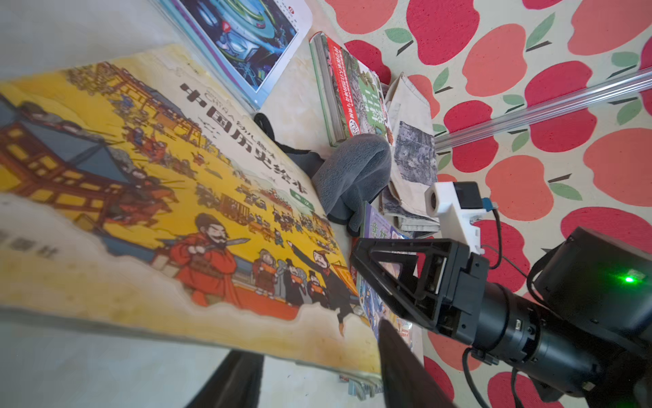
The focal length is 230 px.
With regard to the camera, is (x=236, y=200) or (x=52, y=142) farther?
(x=236, y=200)

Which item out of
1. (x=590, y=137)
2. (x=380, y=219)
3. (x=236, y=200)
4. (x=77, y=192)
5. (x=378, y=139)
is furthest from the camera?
(x=590, y=137)

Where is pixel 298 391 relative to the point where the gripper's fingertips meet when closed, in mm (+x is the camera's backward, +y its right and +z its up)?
(-154, -26, -146)

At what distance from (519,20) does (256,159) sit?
64.9 cm

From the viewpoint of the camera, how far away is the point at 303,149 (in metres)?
0.33

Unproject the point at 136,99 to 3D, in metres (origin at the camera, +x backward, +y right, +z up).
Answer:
(-0.150, -0.123, 0.063)

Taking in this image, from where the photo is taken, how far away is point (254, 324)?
4.74 inches

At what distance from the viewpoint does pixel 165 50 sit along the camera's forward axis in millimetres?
192

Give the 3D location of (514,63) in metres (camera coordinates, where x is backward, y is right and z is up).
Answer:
(-0.568, 0.483, 0.320)

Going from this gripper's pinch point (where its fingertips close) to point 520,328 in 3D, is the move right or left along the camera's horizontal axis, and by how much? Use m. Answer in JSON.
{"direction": "right", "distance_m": 0.151}

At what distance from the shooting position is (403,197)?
1.619 ft

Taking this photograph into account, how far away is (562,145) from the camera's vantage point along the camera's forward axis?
1.991ft

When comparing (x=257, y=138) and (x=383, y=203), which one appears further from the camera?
(x=383, y=203)

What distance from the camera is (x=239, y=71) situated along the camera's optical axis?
0.828 ft

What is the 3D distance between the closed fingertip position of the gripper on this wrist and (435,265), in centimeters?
12.0

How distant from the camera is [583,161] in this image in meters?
0.57

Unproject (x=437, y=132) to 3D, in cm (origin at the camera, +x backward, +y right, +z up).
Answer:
(-78.9, 40.0, 22.1)

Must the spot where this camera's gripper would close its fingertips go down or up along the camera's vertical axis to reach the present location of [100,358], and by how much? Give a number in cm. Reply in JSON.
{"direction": "down", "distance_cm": 4.0}

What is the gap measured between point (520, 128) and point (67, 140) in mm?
938

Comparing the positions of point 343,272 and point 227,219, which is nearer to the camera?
point 227,219

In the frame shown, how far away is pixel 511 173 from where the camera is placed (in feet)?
2.15

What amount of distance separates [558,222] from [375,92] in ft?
1.76

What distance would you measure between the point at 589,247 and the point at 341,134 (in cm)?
30.3

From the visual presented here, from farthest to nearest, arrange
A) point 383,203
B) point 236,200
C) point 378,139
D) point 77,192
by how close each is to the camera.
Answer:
point 383,203, point 378,139, point 236,200, point 77,192

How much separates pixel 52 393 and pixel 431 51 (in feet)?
2.46

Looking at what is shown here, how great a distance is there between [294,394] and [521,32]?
774 millimetres

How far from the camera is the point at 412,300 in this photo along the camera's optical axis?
0.18m
